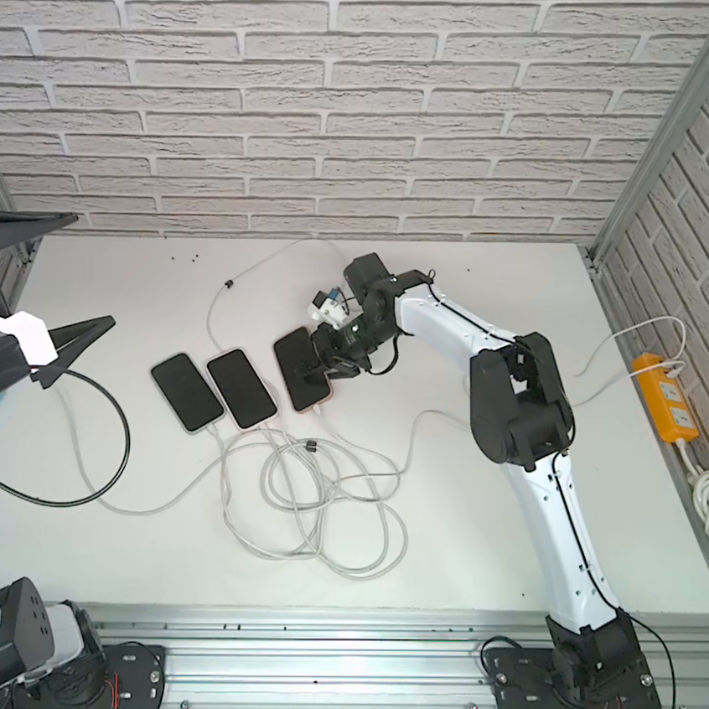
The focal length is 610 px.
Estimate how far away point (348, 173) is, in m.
1.121
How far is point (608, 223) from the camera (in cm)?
120.2
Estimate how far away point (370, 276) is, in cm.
91.0
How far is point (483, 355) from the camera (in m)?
0.667
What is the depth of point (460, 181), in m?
1.137
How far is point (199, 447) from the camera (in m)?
0.964
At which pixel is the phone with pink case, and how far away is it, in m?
(236, 380), 1.018 m
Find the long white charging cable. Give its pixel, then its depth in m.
(339, 506), 0.888 m
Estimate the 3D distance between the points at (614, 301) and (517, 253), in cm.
21.2
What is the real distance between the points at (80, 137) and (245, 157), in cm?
29.3
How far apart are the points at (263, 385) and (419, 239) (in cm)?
48.0
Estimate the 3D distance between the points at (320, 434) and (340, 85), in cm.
56.5
